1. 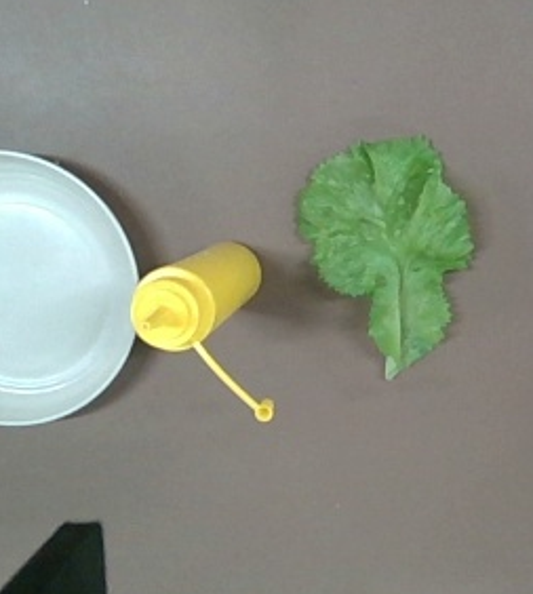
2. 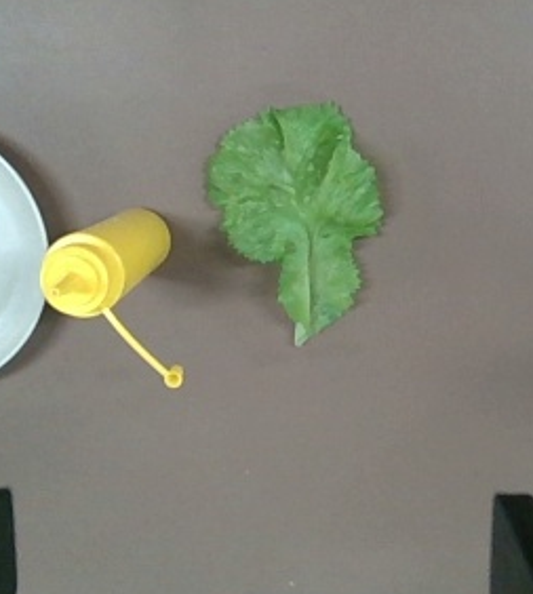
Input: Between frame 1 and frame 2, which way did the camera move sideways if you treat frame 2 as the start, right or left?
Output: Left
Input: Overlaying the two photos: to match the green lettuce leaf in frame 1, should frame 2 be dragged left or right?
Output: Right
